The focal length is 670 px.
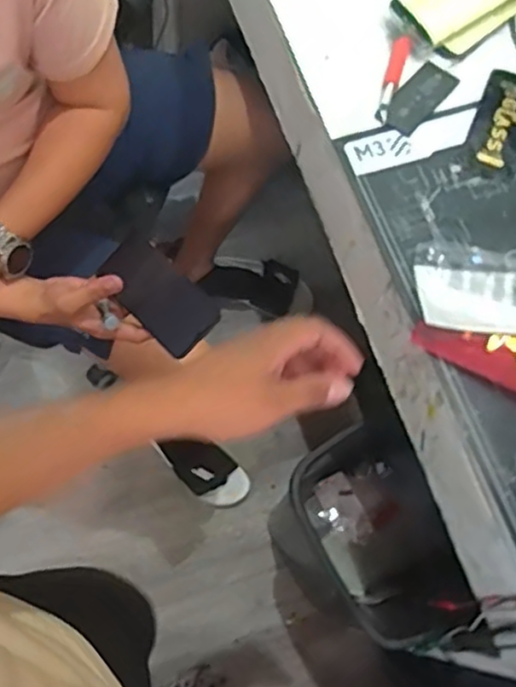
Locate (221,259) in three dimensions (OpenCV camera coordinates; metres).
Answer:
(-0.089, -0.192, 1.559)

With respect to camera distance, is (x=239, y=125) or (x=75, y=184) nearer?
(x=75, y=184)

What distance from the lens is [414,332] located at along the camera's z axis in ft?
2.41

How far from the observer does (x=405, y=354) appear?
0.77 m

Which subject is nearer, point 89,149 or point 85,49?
point 85,49

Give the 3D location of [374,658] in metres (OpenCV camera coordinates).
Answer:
(0.222, 0.609, 1.289)

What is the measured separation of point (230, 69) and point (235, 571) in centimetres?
94.6

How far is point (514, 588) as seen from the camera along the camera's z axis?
67.1 cm

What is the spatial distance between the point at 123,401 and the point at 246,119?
30.22 inches

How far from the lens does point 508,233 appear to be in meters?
0.78

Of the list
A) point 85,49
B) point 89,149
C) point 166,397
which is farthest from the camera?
point 89,149

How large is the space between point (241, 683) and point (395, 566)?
0.38m

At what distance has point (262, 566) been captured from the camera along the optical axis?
1.36m

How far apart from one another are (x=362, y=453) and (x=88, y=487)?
0.57m

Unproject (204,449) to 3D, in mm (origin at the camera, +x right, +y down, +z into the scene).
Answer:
(-117, 229, 1412)

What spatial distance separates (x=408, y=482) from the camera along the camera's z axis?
1.35m

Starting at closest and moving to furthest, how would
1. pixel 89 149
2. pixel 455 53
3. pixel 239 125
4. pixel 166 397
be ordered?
pixel 166 397 < pixel 89 149 < pixel 455 53 < pixel 239 125

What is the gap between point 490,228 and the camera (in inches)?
30.78

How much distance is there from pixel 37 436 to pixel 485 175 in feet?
1.97

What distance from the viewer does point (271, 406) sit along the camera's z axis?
0.48 meters

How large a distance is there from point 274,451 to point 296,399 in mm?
956

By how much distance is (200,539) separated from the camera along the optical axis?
4.495 feet

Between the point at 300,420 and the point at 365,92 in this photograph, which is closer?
the point at 365,92
